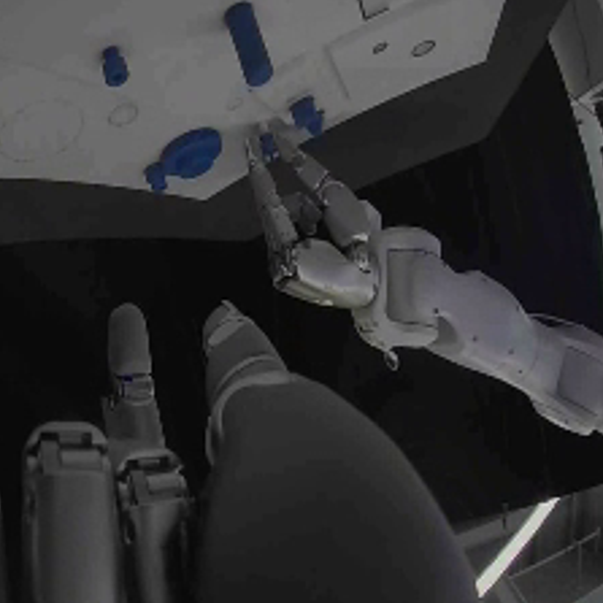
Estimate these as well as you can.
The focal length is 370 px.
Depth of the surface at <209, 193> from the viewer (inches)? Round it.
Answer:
19 inches
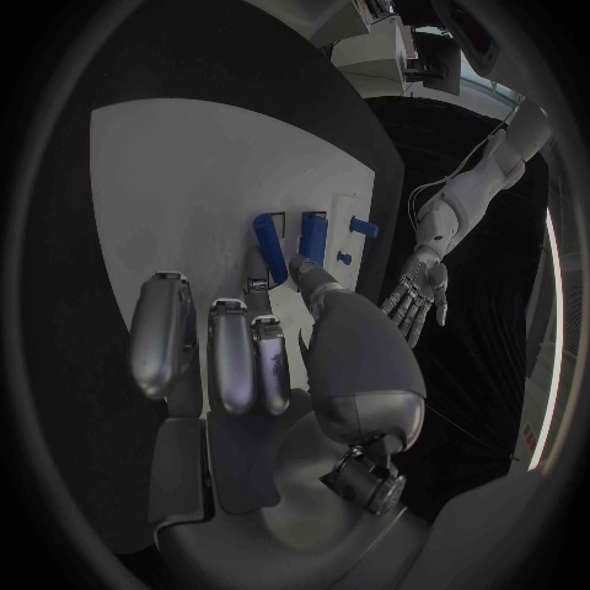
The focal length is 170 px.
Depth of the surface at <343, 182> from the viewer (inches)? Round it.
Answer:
8 inches
